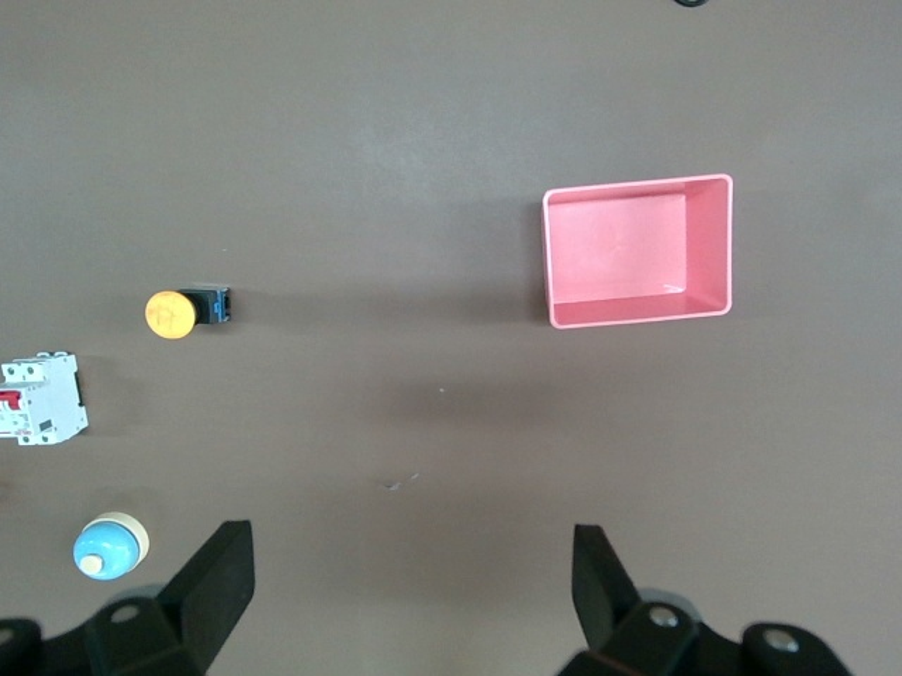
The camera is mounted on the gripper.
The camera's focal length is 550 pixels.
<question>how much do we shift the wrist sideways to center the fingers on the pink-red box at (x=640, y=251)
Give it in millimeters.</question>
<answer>181 millimeters to the right, approximately.</answer>
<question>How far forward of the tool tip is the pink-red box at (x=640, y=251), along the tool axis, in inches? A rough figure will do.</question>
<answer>Roughly 13 inches.</answer>
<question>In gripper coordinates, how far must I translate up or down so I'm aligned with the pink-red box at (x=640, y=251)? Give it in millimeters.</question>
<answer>Move 101 millimeters up.</answer>
